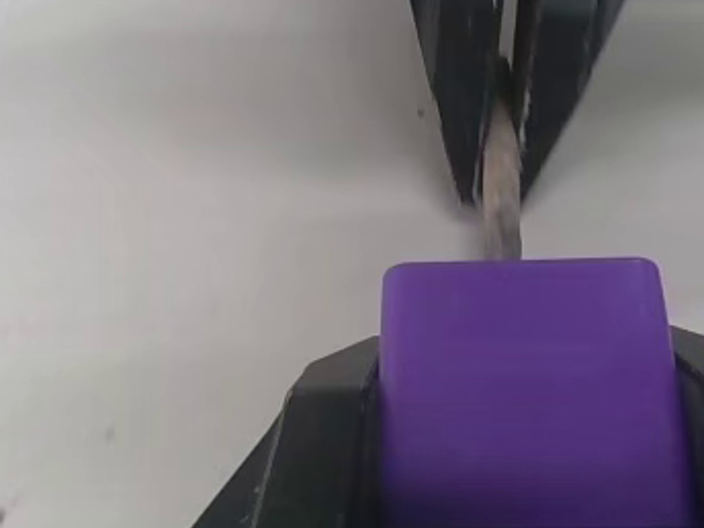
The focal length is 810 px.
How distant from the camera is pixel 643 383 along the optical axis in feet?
0.24

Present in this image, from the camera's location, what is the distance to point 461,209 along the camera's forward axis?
0.407ft

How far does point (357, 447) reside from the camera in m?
0.07

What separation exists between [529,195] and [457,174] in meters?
0.01

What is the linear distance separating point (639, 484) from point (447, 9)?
0.226 ft

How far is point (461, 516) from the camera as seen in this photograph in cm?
7.1

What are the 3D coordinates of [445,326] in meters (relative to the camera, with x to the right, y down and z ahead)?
(0.009, 0.006, 0.079)

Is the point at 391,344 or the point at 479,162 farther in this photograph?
the point at 479,162

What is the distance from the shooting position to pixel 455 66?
111 mm

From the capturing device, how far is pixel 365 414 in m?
0.07

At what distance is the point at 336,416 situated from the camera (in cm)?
7.3

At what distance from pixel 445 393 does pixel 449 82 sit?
0.05m

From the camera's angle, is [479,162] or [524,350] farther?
[479,162]

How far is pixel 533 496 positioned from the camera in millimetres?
70

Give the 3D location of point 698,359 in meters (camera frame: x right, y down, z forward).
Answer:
(0.034, 0.009, 0.077)

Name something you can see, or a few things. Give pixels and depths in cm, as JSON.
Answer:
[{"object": "purple block", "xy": [533, 408], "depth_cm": 7.3}]

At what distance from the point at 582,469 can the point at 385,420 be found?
1.9 centimetres
